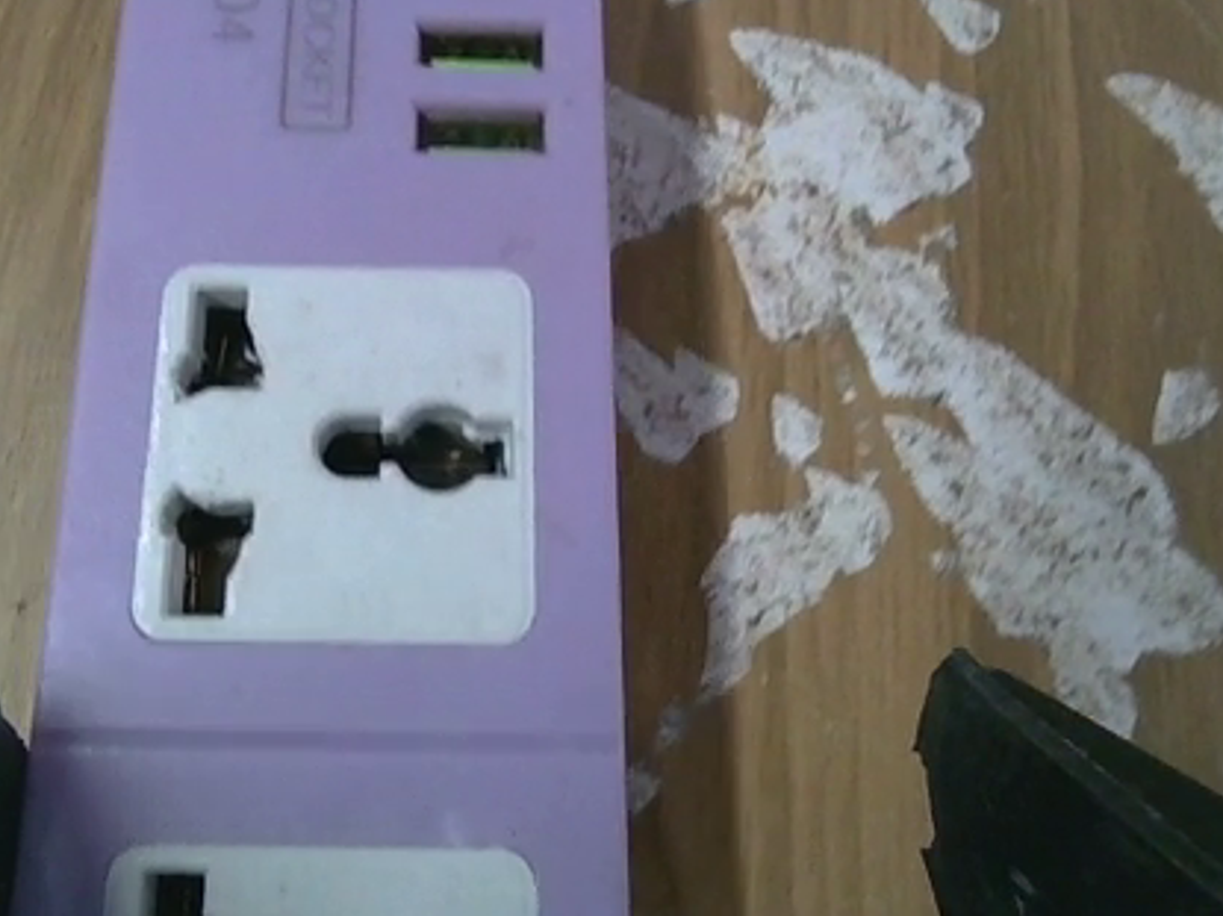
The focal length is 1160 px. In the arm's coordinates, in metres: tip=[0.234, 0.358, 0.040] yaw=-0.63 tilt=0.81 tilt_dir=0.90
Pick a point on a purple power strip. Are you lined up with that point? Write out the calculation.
Purple power strip: pixel (275, 80)
Going straight down, the gripper lands at: (479, 739)
Offset right in the picture ≈ -0.020 m
Offset up in the picture ≈ 0.061 m
Picture right, in the arm's axes = (cos(yaw), sin(yaw)) = (cos(-0.63), sin(-0.63)) = (0.808, -0.589)
Picture up, in the arm's axes = (-sin(yaw), cos(yaw)) = (0.589, 0.808)
Move = offset right × picture right + offset up × picture up = -0.020 × (0.808, -0.589) + 0.061 × (0.589, 0.808) = (0.020, 0.061) m
Target = tip + move = (0.234, 0.358) + (0.020, 0.061) = (0.254, 0.419) m
Length of the move = √(0.020² + 0.061²) = 0.064 m
Lined up (within 0.02 m)? 0.064 ≥ 0.02, so no
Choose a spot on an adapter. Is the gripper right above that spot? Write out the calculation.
Adapter: pixel (328, 811)
Going straight down, the gripper lands at: (479, 739)
Offset right in the picture ≈ -0.012 m
Offset up in the picture ≈ -0.005 m
Picture right, in the arm's axes = (cos(yaw), sin(yaw)) = (cos(-0.63), sin(-0.63)) = (0.808, -0.589)
Picture up, in the arm's axes = (-sin(yaw), cos(yaw)) = (0.589, 0.808)
Move = offset right × picture right + offset up × picture up = -0.012 × (0.808, -0.589) + (-0.005) × (0.589, 0.808) = (-0.013, 0.003) m
Target = tip + move = (0.234, 0.358) + (-0.013, 0.003) = (0.221, 0.361) m
Length of the move = √((-0.013)² + 0.003²) = 0.013 m
Lined up (within 0.02 m)? 0.013 < 0.02, so yes
